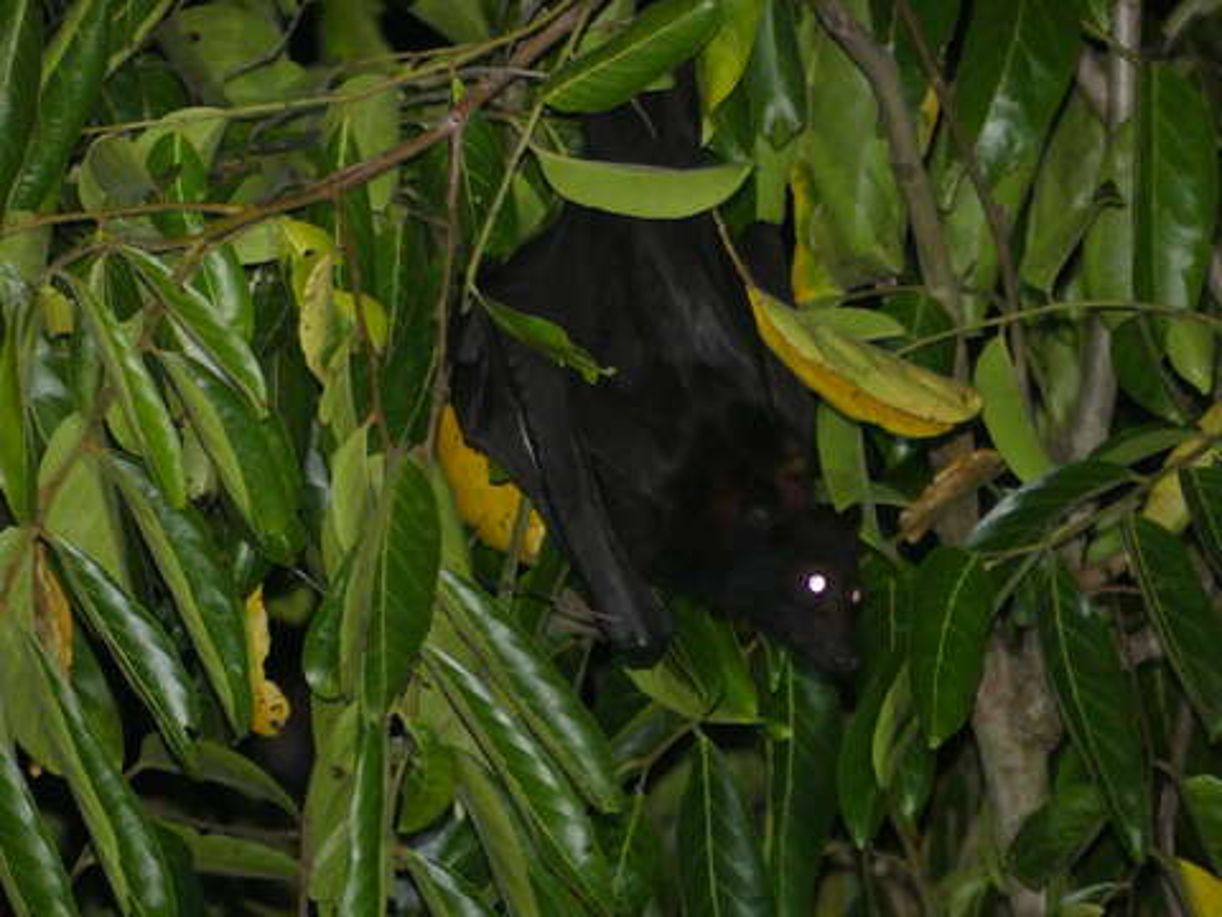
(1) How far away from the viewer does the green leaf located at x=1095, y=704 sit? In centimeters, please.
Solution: 154.6 cm.
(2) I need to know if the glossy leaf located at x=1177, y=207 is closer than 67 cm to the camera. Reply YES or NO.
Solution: NO.
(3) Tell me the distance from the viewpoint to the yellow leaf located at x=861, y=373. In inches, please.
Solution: 56.4 in.
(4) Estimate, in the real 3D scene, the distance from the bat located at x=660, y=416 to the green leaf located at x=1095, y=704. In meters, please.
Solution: 0.226 m.
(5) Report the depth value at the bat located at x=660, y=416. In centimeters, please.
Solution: 160.6 cm.
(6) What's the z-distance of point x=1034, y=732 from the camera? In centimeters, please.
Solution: 177.4 cm.
